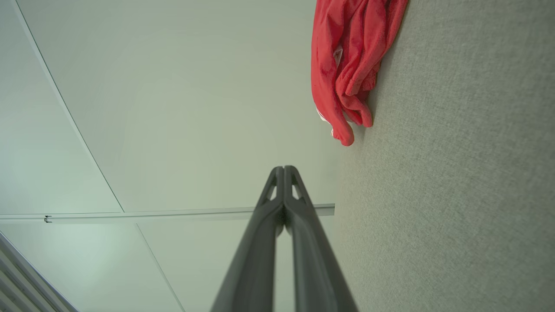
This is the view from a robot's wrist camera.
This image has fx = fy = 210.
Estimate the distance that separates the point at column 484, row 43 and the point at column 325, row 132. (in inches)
25.3 inches.
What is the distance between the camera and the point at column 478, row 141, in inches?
4.8 inches.
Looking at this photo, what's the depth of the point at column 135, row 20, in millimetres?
573 millimetres.
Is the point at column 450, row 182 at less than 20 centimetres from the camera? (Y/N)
Y.
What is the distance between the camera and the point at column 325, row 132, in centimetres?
75.4 centimetres.
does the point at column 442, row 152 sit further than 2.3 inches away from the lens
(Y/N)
Y.
